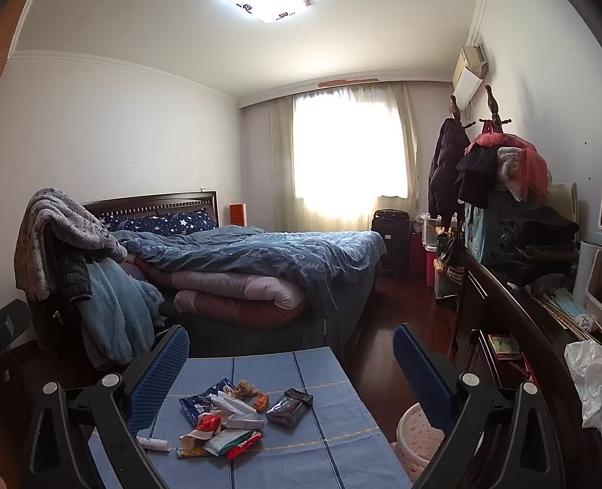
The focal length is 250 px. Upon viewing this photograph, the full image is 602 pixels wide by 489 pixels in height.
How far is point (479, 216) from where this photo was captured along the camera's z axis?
945 mm

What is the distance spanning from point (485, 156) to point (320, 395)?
1.096 meters

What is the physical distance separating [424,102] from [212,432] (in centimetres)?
362.4

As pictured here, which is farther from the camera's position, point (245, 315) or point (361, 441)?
point (245, 315)

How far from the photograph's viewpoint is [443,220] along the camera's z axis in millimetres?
1647

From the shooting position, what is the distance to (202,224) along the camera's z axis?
252.9 cm

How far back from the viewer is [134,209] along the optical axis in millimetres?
2055

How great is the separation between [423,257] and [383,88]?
2.257 metres

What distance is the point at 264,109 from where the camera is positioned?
3439 millimetres

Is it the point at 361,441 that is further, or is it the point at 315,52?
the point at 315,52

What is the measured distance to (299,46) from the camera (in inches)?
81.30

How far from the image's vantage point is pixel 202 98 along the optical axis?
110.73 inches

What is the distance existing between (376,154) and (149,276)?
287.8 cm

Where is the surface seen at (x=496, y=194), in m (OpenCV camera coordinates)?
(0.844, -0.225, 0.816)

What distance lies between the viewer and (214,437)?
32.1cm

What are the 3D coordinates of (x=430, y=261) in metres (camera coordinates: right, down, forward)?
(1.336, 0.160, 2.335)

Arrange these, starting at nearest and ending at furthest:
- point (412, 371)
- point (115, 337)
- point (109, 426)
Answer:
point (109, 426) < point (412, 371) < point (115, 337)

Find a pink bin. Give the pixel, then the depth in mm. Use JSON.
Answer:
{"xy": [418, 438], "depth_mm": 500}
